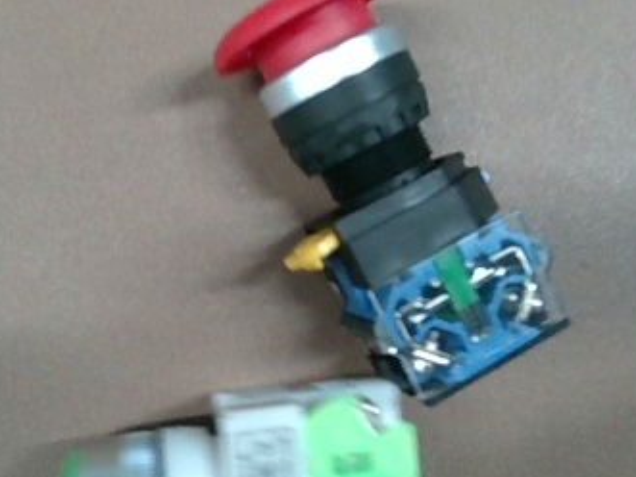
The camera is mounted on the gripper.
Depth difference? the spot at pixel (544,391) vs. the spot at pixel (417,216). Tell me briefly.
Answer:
Close to 0.033 m.
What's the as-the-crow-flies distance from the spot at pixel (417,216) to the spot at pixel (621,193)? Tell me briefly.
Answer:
About 0.067 m apart.
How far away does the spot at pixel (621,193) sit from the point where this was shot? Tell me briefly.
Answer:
Somewhere near 0.176 m.
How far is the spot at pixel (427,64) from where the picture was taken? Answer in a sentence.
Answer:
The spot at pixel (427,64) sits about 0.168 m away.
